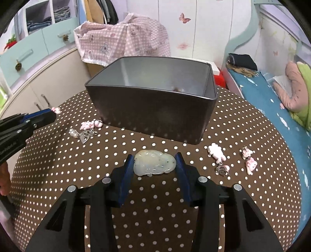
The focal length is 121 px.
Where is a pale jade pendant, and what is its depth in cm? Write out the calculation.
Pixel: (154, 162)
Edge pixels: (154, 149), (154, 174)
Apparent size = 174 − 149 = 25 px
True size ≈ 2.7 cm
Depth = focal length × true size ÷ apparent size = 121 × 2.7 ÷ 25 = 13.1 cm
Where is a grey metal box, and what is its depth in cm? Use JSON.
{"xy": [155, 108], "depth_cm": 11.6}
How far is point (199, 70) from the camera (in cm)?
15.3
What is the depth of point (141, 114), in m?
0.130
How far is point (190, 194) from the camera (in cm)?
6.7
